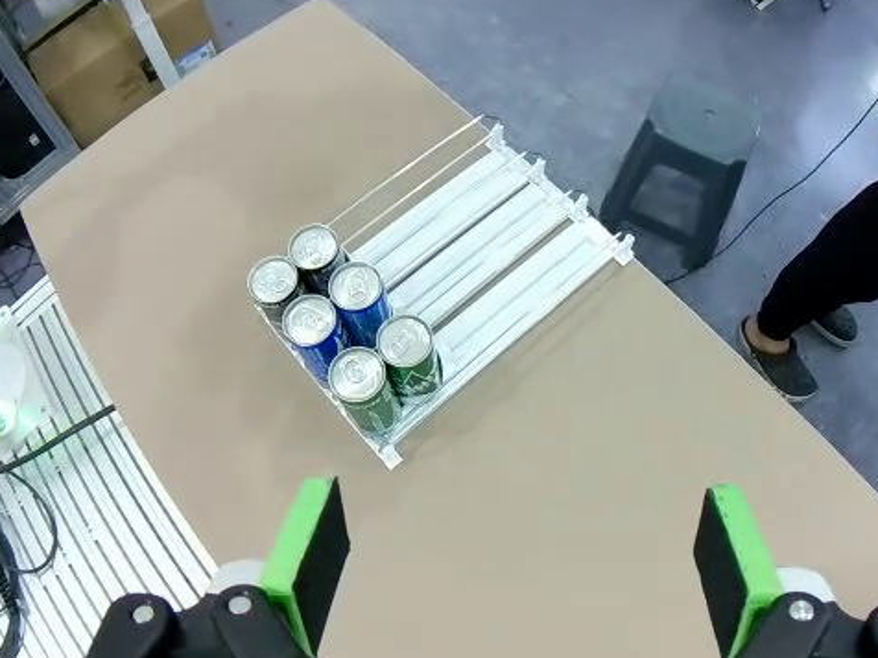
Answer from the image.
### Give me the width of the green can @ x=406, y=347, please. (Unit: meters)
0.04

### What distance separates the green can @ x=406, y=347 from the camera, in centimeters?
59

